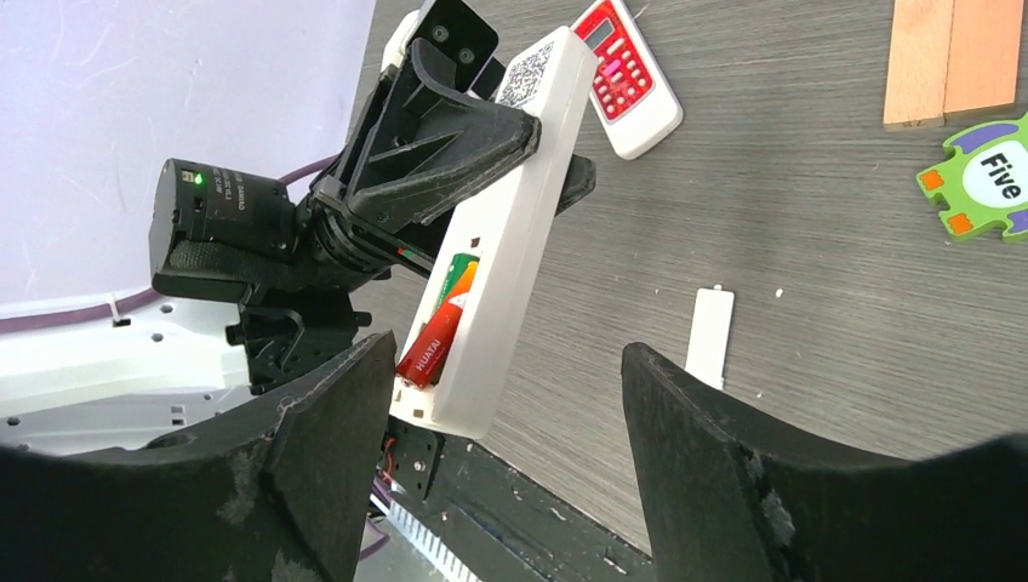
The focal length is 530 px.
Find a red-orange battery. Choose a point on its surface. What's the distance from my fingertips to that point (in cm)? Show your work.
Where the fingertips would meet: at (506, 352), depth ≈ 14.9 cm
Red-orange battery: at (422, 358), depth ≈ 15.6 cm
Ahead = object depth - fingertip depth = 15.6 - 14.9 = 0.7 cm
Right of the fingertips ≈ -2.5 cm
Down from the fingertips ≈ 0.3 cm
Total distance = sqrt(ahead^2 + right^2 + down^2) = sqrt(0.7^2 + (-2.5)^2 + 0.3^2) = 2.6 cm
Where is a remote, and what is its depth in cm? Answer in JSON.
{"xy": [633, 100], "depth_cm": 37.7}
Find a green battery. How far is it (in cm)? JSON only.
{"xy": [462, 260], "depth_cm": 17.2}
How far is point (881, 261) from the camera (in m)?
0.278
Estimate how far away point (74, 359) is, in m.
0.274
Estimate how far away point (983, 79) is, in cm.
24.6
